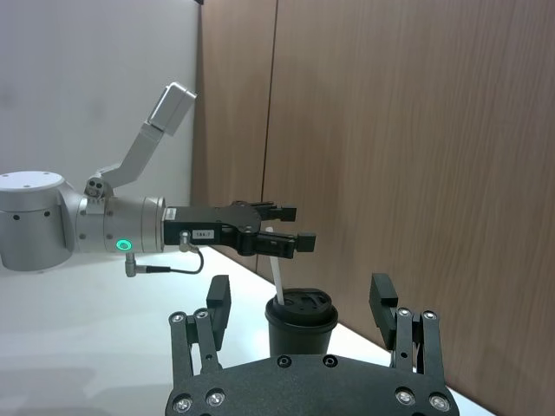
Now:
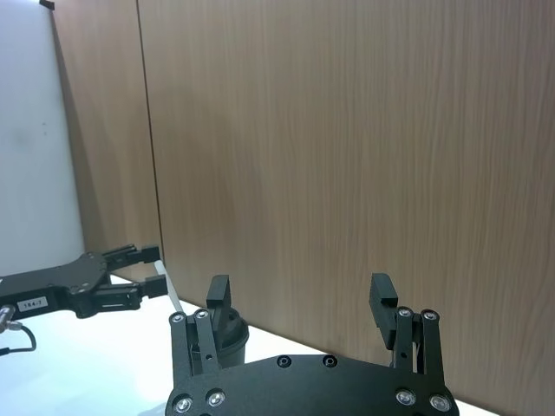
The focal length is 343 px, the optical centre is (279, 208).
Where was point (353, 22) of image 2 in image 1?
[509, 15]
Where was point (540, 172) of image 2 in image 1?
out of view
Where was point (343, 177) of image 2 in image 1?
[465, 182]
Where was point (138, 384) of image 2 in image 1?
[223, 343]
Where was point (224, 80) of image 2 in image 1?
[350, 72]
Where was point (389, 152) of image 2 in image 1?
[527, 161]
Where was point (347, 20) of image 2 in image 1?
[502, 13]
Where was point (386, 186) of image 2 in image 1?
[516, 198]
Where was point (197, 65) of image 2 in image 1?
[325, 57]
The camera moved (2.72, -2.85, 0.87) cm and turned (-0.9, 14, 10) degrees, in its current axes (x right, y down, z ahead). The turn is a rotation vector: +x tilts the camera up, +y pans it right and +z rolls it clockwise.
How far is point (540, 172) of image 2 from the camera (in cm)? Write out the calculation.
Same point in image 1: out of view, so can't triangulate
Depth ≈ 32.8 cm
